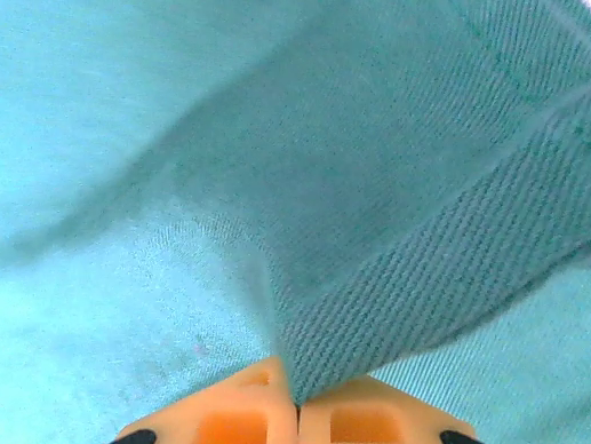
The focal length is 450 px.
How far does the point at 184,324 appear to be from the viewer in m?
0.164

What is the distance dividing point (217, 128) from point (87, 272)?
79 millimetres

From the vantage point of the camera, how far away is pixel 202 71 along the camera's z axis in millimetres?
143

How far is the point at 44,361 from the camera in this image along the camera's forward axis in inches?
7.28

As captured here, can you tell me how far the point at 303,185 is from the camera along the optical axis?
138 millimetres

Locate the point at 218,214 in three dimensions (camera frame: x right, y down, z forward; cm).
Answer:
(-2.5, -0.2, 14.9)

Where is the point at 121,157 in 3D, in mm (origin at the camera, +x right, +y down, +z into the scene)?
(-62, -23, 160)

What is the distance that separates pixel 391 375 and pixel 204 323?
6.7 centimetres

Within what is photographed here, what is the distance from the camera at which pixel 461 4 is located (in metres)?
0.114

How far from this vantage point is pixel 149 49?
14.6 cm

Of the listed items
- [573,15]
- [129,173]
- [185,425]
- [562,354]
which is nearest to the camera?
[185,425]

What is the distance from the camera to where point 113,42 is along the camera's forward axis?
0.147 meters

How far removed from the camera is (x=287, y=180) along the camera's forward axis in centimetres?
13.9

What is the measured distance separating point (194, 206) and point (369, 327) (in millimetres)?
88

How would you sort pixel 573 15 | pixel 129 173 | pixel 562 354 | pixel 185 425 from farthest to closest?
pixel 129 173 → pixel 562 354 → pixel 573 15 → pixel 185 425

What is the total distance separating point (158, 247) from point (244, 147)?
0.050 metres

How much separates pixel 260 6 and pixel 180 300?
102 mm

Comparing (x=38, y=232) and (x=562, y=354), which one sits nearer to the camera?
(x=562, y=354)

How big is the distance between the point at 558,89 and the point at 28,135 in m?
0.172

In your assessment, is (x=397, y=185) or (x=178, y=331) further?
(x=178, y=331)

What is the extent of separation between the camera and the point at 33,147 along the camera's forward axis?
16.5cm

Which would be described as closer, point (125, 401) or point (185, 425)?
point (185, 425)

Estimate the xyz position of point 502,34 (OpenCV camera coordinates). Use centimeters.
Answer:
(5.2, -4.7, 11.1)
